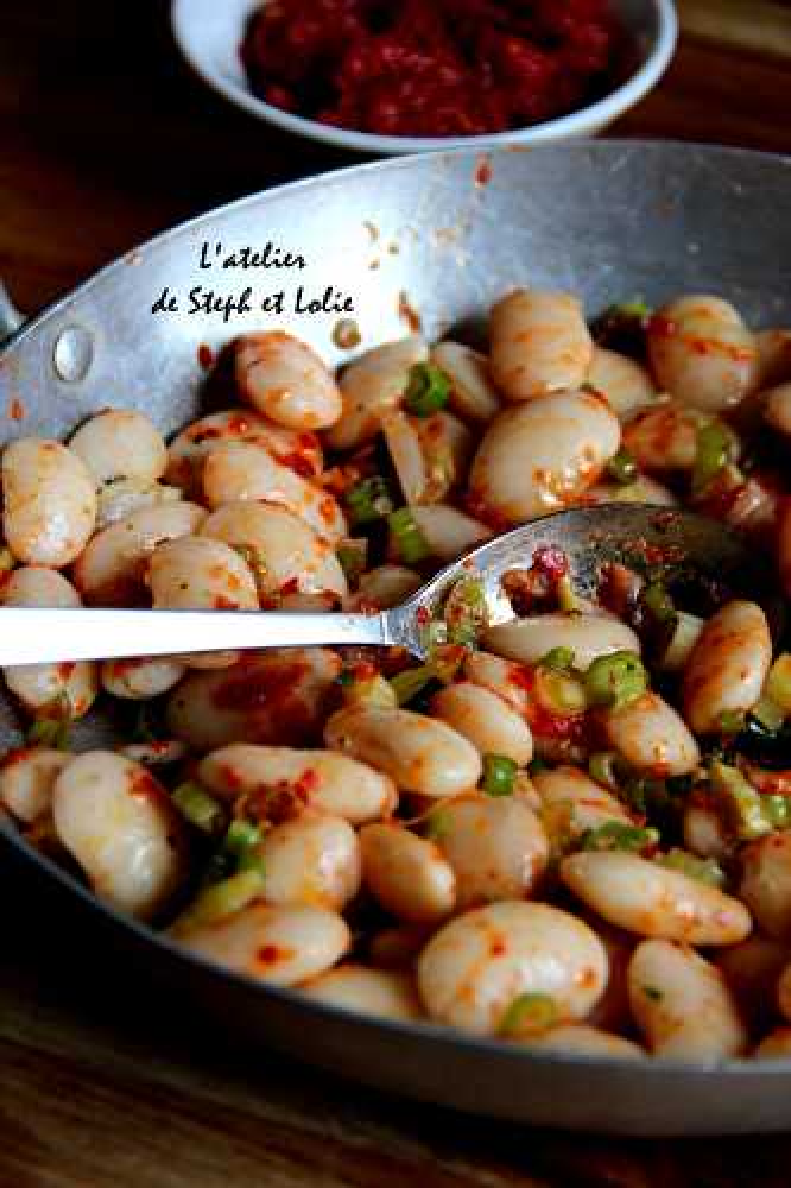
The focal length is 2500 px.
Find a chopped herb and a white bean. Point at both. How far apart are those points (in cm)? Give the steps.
Chopped herb: pixel (618, 837), depth: about 33.2 cm
White bean: pixel (300, 780), depth: about 32.3 cm
Gap across the image: about 4.3 cm
Depth gap = 33.2 - 32.3 = 0.9 cm
Total distance = sqrt(gap across the image^2 + depth gap^2) = sqrt(4.3^2 + 0.9^2) = 4.4 cm
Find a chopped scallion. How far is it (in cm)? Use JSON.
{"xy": [711, 455], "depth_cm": 40.4}
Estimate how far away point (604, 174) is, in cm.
43.3
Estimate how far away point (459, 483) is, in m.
0.41
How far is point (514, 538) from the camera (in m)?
0.39
